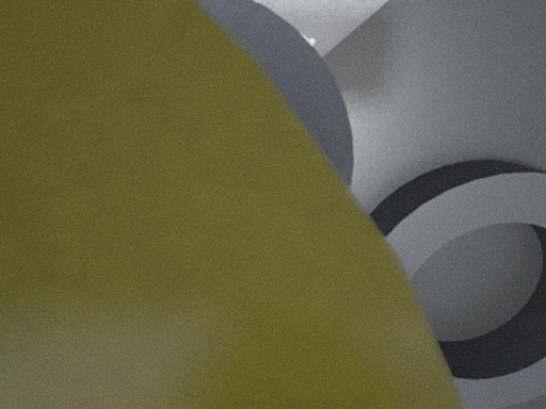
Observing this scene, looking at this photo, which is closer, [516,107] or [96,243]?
[96,243]

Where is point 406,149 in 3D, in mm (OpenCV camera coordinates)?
(56, -23, 138)

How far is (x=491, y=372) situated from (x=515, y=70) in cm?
13.1

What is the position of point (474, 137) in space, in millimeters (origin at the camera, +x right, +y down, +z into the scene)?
(84, -28, 136)

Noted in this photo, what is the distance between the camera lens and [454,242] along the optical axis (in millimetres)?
152

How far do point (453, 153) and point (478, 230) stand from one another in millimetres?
39

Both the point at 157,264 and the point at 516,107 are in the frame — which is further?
the point at 516,107

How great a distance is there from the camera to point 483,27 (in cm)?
12.3

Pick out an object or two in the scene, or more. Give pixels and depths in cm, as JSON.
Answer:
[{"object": "bottle", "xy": [191, 221], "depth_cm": 0.4}]

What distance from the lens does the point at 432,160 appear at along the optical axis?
0.457ft

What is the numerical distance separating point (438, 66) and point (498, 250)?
89mm

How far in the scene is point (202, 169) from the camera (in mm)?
3

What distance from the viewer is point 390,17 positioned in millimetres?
122

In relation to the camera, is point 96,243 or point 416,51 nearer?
point 96,243

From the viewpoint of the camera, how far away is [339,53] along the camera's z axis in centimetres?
12.6

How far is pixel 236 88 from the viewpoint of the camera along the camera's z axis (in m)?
0.003

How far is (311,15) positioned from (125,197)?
0.142 m

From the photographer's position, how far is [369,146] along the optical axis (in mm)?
138
